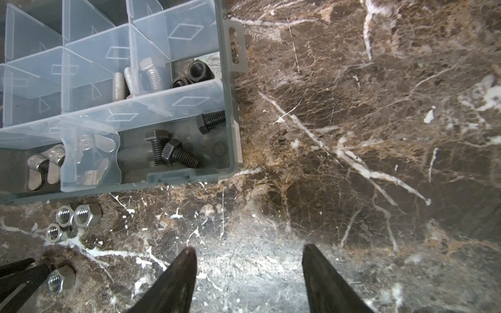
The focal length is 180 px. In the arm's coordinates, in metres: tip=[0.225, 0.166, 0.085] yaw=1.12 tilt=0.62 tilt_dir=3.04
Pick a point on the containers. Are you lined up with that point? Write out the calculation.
Containers: pixel (233, 136)
Spot straight below the gripper: (267, 220)
Offset right in the image ~ -0.019 m
Offset up in the image ~ 0.067 m
Image right, in the arm's axes = (cos(yaw), sin(yaw)) = (cos(1.12), sin(1.12)) = (0.436, 0.900)
Image up, in the arm's axes = (-sin(yaw), cos(yaw)) = (-0.900, 0.436)
Move = offset right * image right + offset up * image up = -0.019 * (0.436, 0.900) + 0.067 * (-0.900, 0.436) = (-0.069, 0.012) m
Goal = tip + move = (0.225, 0.166) + (-0.069, 0.012) = (0.156, 0.178) m
Distance to move = sqrt((-0.069)**2 + 0.012**2) = 0.070 m
Lined up (within 0.02 m)? 0.070 >= 0.02, so no
